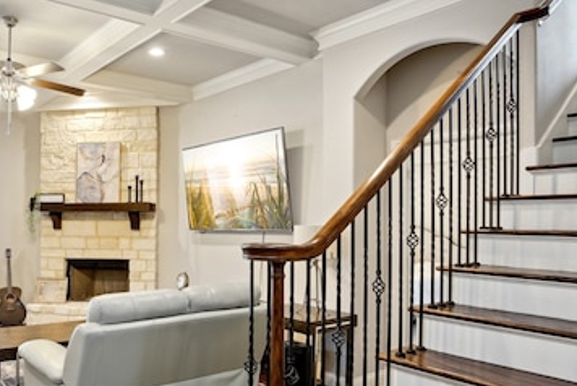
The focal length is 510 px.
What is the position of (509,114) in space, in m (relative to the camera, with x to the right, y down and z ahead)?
(1.40, -0.50, 3.66)

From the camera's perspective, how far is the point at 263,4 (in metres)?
3.99

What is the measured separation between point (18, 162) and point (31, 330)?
10.1ft

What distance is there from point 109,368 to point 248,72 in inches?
143

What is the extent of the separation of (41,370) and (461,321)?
2309 mm

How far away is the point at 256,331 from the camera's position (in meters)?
3.40

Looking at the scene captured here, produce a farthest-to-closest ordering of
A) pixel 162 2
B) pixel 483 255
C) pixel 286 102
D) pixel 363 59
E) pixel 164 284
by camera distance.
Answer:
1. pixel 164 284
2. pixel 286 102
3. pixel 363 59
4. pixel 162 2
5. pixel 483 255

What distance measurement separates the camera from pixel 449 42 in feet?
14.2

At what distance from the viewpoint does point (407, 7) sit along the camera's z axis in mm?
4057

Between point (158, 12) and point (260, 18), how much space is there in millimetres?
902

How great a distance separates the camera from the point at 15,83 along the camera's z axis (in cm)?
384

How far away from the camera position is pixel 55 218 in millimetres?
6234

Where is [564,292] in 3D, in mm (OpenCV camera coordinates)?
(1153, 435, 2384)

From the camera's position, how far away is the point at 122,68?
17.3ft

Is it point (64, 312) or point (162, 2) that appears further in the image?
point (64, 312)

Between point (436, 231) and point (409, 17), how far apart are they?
1.66 metres

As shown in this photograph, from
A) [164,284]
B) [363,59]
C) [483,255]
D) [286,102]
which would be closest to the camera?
[483,255]

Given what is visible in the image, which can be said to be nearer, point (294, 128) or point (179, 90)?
point (294, 128)

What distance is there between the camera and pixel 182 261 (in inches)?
240

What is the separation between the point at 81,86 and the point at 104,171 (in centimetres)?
128

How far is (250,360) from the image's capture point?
2.02 m

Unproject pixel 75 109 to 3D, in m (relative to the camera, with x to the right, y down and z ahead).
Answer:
(-2.72, -1.07, 6.22)

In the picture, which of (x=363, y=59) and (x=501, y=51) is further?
(x=363, y=59)
